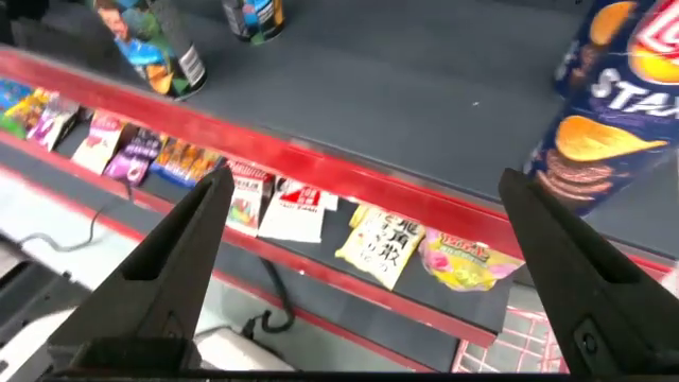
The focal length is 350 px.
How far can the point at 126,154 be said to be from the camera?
2.950 feet

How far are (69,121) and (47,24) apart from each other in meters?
0.53

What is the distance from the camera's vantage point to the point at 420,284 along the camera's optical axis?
680mm

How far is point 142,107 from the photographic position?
420 millimetres

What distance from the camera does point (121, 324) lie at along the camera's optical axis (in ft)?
0.22

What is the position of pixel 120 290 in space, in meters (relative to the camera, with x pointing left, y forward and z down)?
(0.045, 0.075, 0.021)

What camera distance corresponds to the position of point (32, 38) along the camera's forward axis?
0.49 m

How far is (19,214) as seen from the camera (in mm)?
1509

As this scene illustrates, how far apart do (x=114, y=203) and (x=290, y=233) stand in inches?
40.00

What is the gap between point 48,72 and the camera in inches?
18.25

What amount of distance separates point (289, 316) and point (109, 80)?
88.5 centimetres

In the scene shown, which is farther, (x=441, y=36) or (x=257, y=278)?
(x=257, y=278)

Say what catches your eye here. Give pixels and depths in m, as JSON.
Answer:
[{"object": "red shelf lip", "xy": [317, 159], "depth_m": 0.344}, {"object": "blue chip can", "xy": [609, 106], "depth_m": 0.198}]

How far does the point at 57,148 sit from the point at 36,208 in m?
0.83

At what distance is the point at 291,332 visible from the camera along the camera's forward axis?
113.2 cm

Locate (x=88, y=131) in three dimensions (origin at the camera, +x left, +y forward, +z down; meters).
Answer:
(0.655, 0.948, -0.155)

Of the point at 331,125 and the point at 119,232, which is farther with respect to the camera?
the point at 119,232

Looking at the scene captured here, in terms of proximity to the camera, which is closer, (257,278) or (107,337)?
(107,337)
